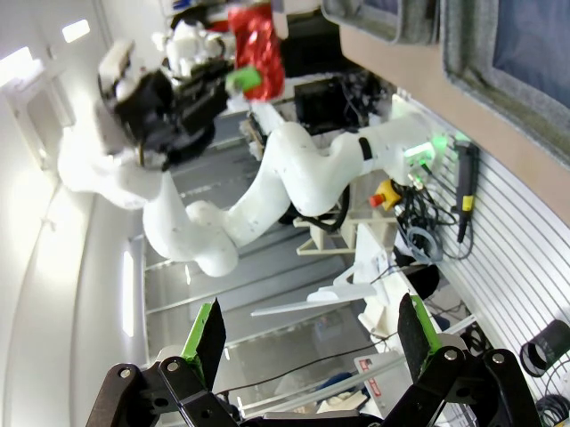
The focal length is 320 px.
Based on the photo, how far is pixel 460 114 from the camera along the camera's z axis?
0.46m

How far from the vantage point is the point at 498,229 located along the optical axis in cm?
61.1

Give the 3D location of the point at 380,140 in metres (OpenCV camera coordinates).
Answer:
(0.238, -0.199, 0.740)

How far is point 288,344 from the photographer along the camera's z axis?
3.04 meters

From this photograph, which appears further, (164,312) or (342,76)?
(164,312)

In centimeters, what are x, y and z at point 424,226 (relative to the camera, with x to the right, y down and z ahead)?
(42.1, 0.9, 89.8)

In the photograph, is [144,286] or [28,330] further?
[144,286]

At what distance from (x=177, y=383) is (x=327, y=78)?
9.541ft

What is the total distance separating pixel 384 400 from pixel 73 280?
217.2 centimetres

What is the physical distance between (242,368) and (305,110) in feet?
7.80

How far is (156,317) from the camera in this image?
3.10 meters

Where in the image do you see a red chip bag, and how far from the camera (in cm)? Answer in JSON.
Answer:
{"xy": [257, 41], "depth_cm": 31.2}

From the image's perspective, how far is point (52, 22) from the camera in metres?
2.33

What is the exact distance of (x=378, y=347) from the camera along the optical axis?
1.16m

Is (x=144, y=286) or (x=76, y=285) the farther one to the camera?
(x=144, y=286)

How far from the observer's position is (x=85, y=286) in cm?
215.4

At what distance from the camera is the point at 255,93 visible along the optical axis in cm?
36.5

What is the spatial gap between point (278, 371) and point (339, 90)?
2555mm
